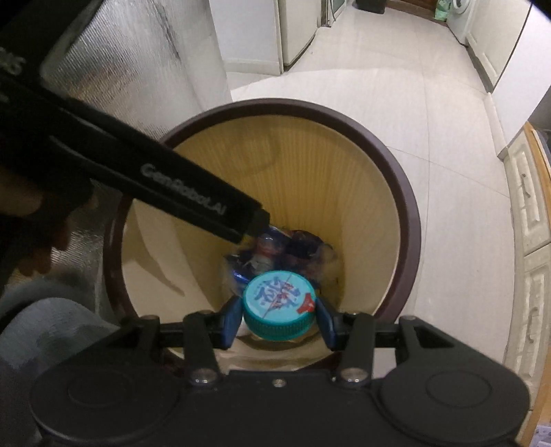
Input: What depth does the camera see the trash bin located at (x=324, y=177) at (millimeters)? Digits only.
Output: 280
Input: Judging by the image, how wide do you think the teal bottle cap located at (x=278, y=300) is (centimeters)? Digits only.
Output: 4
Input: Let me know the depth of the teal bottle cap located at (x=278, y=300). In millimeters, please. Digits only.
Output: 133
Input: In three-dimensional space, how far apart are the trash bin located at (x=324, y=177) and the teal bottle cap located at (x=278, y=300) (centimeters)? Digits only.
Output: 19
